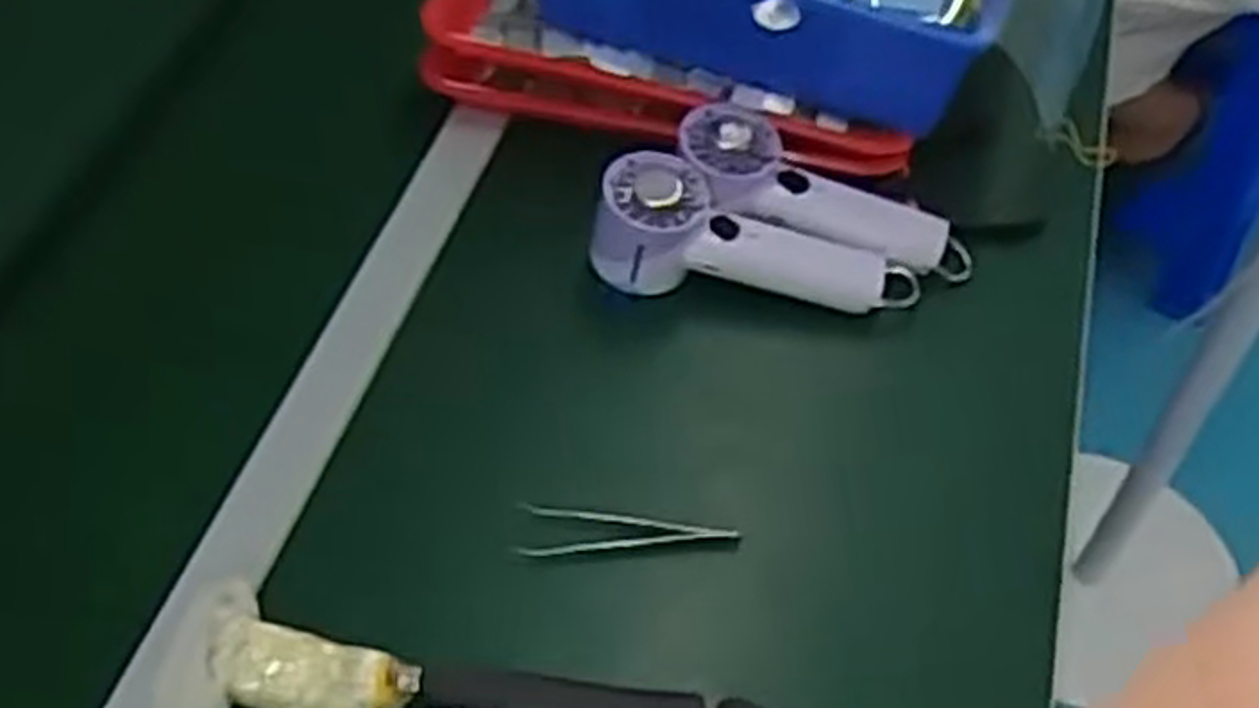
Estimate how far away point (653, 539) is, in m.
0.68
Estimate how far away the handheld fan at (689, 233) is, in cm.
79.8
